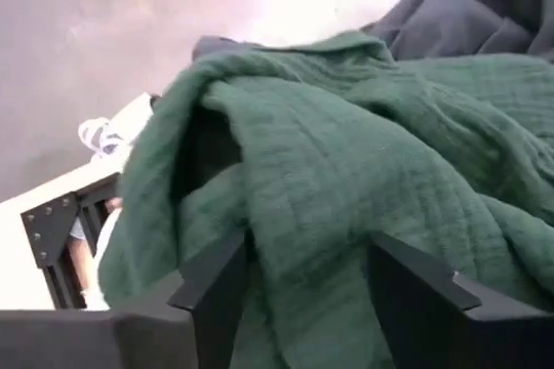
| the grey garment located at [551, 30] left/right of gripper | right |
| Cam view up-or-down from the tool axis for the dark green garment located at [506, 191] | up |
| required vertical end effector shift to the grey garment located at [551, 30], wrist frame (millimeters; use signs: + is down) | -79 |
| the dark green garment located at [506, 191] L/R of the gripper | right |
